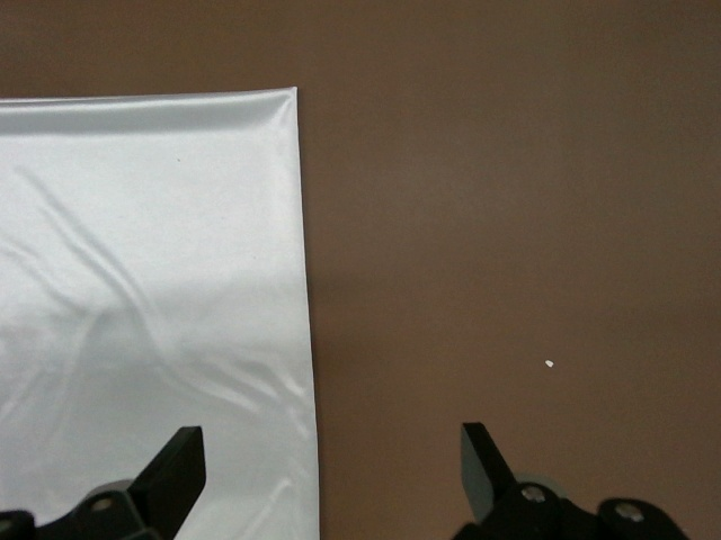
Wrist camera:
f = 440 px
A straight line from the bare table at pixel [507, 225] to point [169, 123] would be 43.0 cm long.
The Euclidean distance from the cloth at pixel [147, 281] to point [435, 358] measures 37.5 cm.
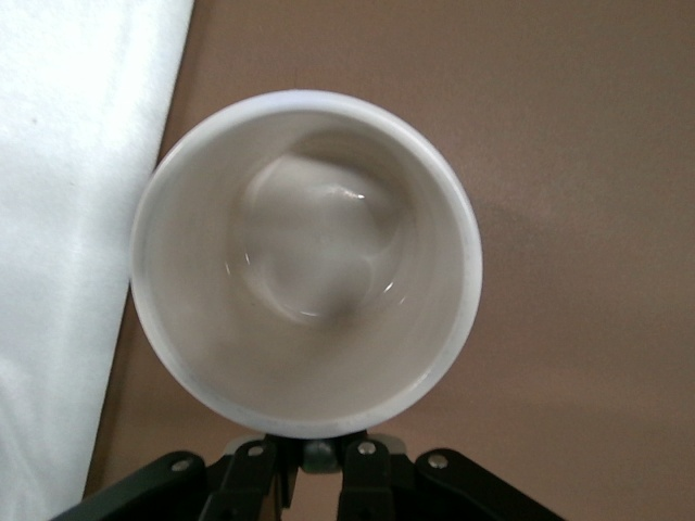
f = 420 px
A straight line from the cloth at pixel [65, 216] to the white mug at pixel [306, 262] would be 12.2 cm long.
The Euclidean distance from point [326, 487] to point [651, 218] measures 20.8 cm.
